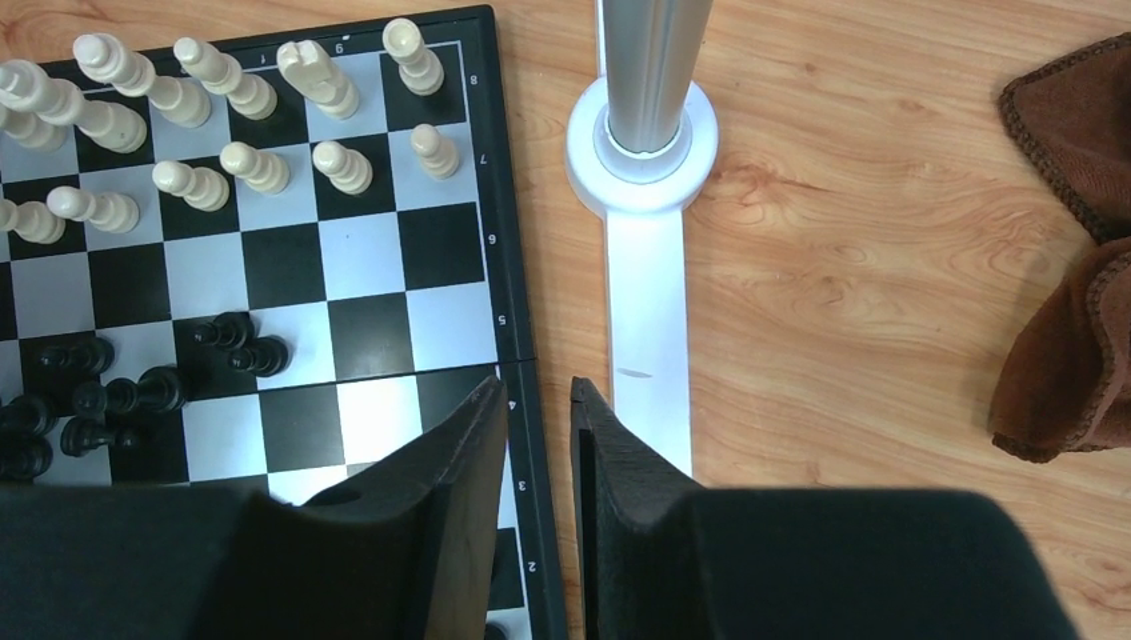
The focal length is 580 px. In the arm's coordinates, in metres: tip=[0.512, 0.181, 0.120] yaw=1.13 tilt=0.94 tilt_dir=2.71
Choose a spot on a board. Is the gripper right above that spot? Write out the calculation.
Board: at (375, 276)
Where the gripper would land: (550, 380)
Offset right in the picture ≈ -0.068 m
Offset up in the picture ≈ 0.041 m
Picture right, in the arm's axes = (cos(yaw), sin(yaw)) = (cos(1.13), sin(1.13)) = (0.427, 0.904)
Picture up, in the arm's axes = (-sin(yaw), cos(yaw)) = (-0.904, 0.427)
Move = offset right × picture right + offset up × picture up = -0.068 × (0.427, 0.904) + 0.041 × (-0.904, 0.427) = (-0.066, -0.044) m
New position = tip + move = (0.512, 0.181) + (-0.066, -0.044) = (0.446, 0.137) m
Length of the move = √((-0.066)² + (-0.044)²) = 0.079 m
Lined up (within 0.02 m)? 0.079 ≥ 0.02, so no
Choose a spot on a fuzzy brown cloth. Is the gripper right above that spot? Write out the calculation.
Fuzzy brown cloth: at (1062, 396)
Where the gripper would land: (550, 380)
Offset right in the picture ≈ 0.192 m
Offset up in the picture ≈ -0.006 m
Picture right, in the arm's axes = (cos(yaw), sin(yaw)) = (cos(1.13), sin(1.13)) = (0.427, 0.904)
Picture up, in the arm's axes = (-sin(yaw), cos(yaw)) = (-0.904, 0.427)
Move = offset right × picture right + offset up × picture up = 0.192 × (0.427, 0.904) + (-0.006) × (-0.904, 0.427) = (0.087, 0.171) m
New position = tip + move = (0.512, 0.181) + (0.087, 0.171) = (0.599, 0.352) m
Length of the move = √(0.087² + 0.171²) = 0.192 m
Lined up (within 0.02 m)? 0.192 ≥ 0.02, so no
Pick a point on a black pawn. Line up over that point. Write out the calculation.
Black pawn: at (260, 359)
Where the gripper would land: (550, 380)
Offset right in the picture ≈ -0.107 m
Offset up in the picture ≈ 0.008 m
Picture right, in the arm's axes = (cos(yaw), sin(yaw)) = (cos(1.13), sin(1.13)) = (0.427, 0.904)
Picture up, in the arm's axes = (-sin(yaw), cos(yaw)) = (-0.904, 0.427)
Move = offset right × picture right + offset up × picture up = -0.107 × (0.427, 0.904) + 0.008 × (-0.904, 0.427) = (-0.053, -0.093) m
New position = tip + move = (0.512, 0.181) + (-0.053, -0.093) = (0.459, 0.088) m
Length of the move = √((-0.053)² + (-0.093)²) = 0.107 m
Lined up before moving (within 0.02 m)? 0.107 ≥ 0.02, so no
